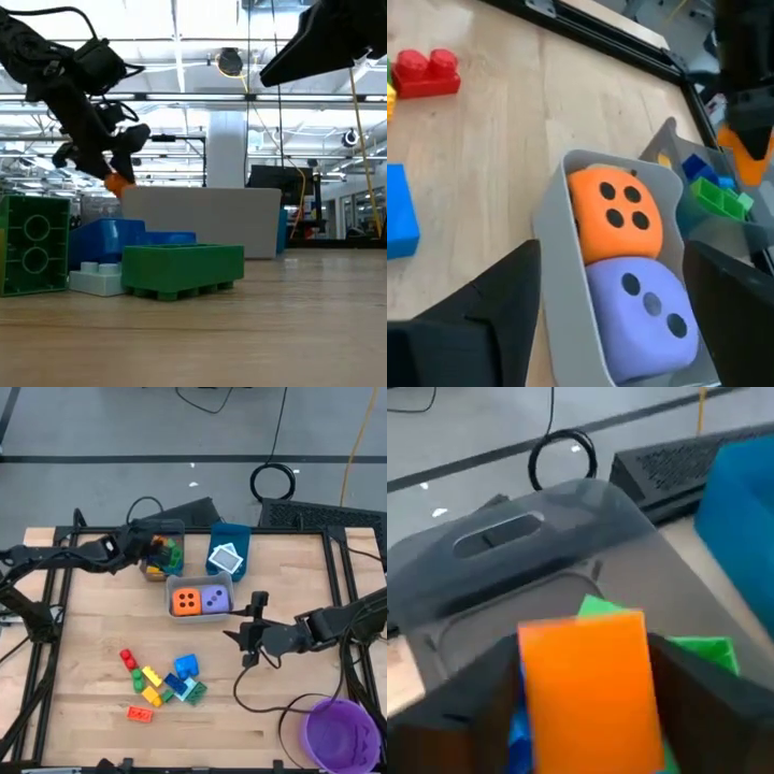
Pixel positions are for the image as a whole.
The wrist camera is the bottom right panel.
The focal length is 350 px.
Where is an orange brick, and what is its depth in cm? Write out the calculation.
Position in the image: (584, 677)
Edge pixels: (528, 705), (654, 689)
Apparent span = √((654 − 528)² + (705 − 689)²) = 127 px
Physical span ≈ 3.0 cm
Distance = focal length × physical span / apparent span = 350 × 3.0 / 127 = 8.3 cm
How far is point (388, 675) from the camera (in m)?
0.219
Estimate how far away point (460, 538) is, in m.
0.192
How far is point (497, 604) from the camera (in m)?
0.248
